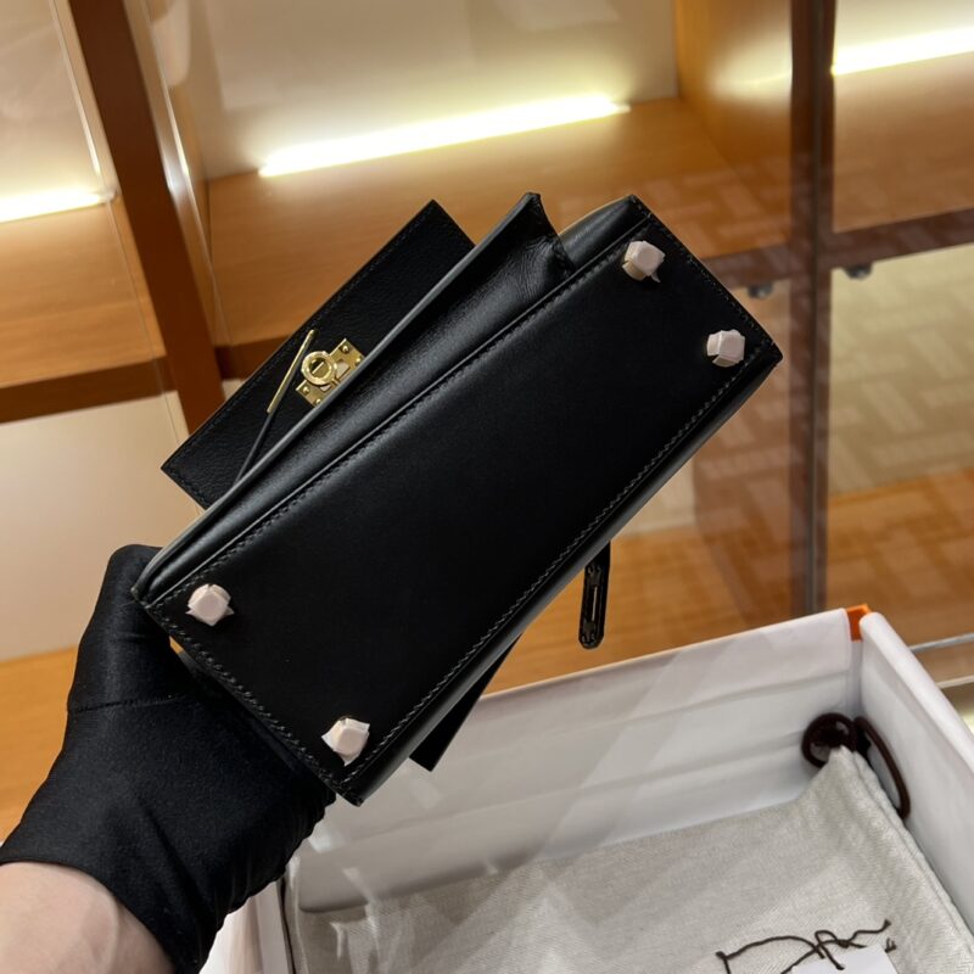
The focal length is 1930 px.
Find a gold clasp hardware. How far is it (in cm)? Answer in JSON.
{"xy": [326, 370], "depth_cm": 66.5}
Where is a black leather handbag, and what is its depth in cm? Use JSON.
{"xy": [440, 472], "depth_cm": 60.1}
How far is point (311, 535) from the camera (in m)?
0.595
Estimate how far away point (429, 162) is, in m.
0.845
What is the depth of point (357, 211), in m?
0.854
